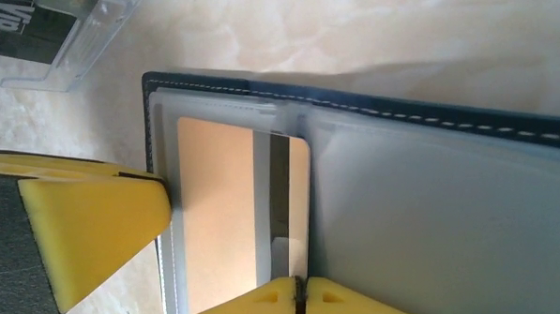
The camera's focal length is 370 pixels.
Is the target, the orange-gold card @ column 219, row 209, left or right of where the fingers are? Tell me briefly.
Looks like left.
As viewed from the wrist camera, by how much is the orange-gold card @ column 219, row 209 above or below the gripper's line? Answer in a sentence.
Move 1.0 cm up.
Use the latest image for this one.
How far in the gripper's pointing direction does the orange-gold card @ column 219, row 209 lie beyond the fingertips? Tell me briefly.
2.5 cm or so.
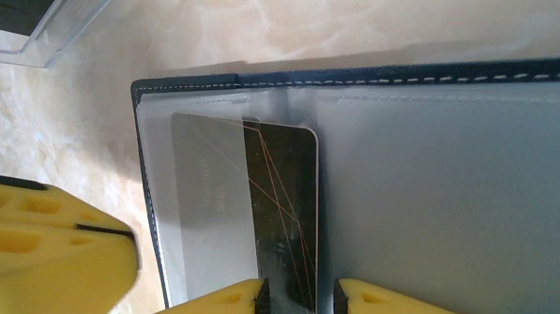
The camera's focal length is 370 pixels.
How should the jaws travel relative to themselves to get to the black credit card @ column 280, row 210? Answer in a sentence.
The black credit card @ column 280, row 210 is 0.6 cm left, 1.6 cm up and 1.5 cm forward.
